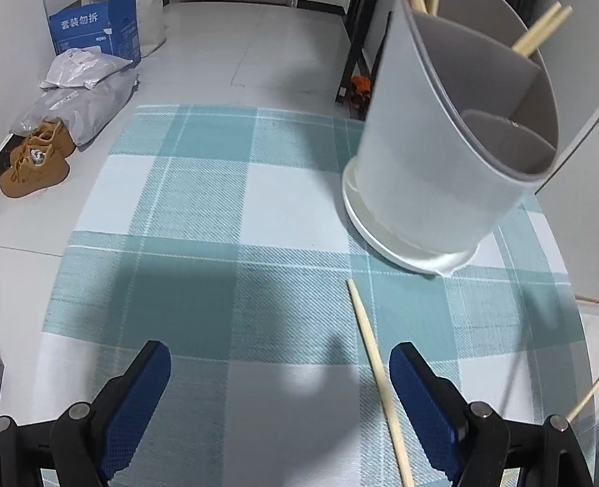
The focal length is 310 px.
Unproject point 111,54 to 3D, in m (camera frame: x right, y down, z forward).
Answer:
(-0.687, -0.736, 0.845)

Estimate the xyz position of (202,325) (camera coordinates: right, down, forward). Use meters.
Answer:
(-0.052, 0.044, 0.157)

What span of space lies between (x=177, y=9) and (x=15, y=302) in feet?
6.989

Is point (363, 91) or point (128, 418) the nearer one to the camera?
point (128, 418)

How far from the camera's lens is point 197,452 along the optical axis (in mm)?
119

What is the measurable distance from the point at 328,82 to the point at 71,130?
3.177 feet

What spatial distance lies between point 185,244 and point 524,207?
0.337m

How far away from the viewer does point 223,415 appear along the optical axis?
0.437 ft

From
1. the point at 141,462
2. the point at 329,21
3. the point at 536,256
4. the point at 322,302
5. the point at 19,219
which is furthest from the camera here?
the point at 329,21

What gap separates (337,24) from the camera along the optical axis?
1700mm

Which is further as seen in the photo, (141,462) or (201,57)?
(201,57)

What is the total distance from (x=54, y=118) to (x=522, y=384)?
45.47 inches

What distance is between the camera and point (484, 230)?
0.534ft

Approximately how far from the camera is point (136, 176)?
0.203 meters

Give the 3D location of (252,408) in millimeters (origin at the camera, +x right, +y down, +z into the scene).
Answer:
(-23, 82, 138)

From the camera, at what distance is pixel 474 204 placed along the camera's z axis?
0.138 meters

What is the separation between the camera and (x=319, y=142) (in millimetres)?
257

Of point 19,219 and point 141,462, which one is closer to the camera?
point 141,462

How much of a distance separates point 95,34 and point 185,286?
120.4 centimetres

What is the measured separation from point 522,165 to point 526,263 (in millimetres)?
148

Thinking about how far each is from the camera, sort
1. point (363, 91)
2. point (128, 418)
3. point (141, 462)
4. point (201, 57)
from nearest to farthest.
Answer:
point (128, 418), point (141, 462), point (363, 91), point (201, 57)

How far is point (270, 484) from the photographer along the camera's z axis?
0.385 ft

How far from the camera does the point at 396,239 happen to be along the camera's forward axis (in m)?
0.185
